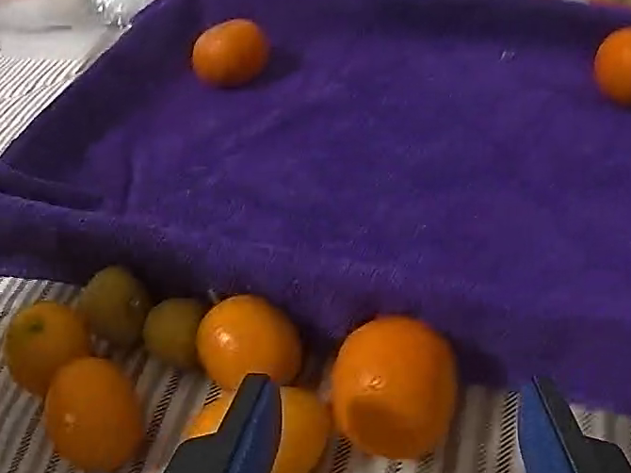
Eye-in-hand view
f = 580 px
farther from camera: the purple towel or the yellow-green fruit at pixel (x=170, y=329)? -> purple towel
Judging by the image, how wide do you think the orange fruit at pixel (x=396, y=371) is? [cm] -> 3.4
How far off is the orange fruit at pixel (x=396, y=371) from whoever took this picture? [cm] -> 14.5
